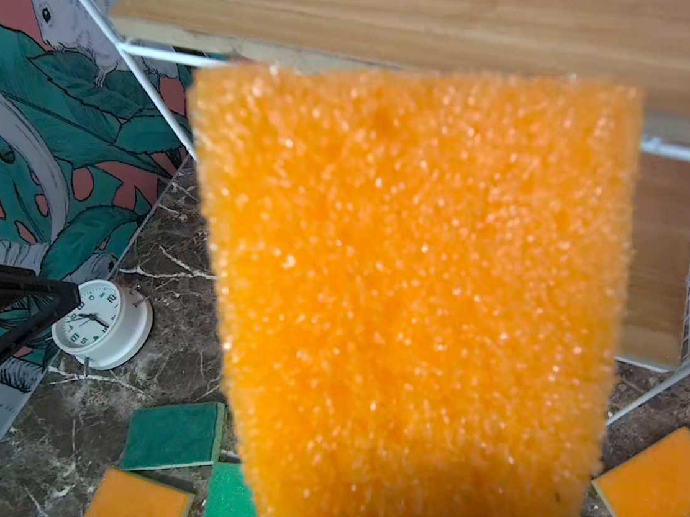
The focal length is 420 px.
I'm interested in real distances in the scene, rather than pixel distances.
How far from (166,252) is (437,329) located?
72.5 cm

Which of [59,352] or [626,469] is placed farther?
[59,352]

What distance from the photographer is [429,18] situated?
0.524 ft

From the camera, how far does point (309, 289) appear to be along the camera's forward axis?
64 mm

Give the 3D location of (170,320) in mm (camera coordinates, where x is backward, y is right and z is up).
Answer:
(-658, -248, -89)

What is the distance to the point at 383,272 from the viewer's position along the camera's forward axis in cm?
6.2

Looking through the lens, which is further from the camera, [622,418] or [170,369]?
[170,369]

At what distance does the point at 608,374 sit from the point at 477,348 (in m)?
0.022

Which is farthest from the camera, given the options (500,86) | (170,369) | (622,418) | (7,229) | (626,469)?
(7,229)

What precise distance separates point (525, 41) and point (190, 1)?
0.138 meters

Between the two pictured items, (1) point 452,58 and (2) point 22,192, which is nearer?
(1) point 452,58

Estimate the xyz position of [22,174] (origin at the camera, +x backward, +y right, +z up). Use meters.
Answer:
(-0.661, -0.424, 0.100)

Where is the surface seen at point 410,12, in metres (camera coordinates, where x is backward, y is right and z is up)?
(-0.164, 0.026, 0.085)

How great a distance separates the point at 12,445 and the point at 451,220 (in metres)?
0.767

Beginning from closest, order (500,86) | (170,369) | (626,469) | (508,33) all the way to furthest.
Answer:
1. (500,86)
2. (508,33)
3. (626,469)
4. (170,369)

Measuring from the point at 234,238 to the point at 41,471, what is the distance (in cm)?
69.9

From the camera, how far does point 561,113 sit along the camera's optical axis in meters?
0.055

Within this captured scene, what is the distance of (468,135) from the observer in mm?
58

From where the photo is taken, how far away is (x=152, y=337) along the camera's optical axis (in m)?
0.651

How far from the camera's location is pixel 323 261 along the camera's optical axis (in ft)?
0.206

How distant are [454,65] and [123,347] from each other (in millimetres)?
615

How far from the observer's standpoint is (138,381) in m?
0.621

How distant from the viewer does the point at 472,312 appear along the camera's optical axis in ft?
0.198
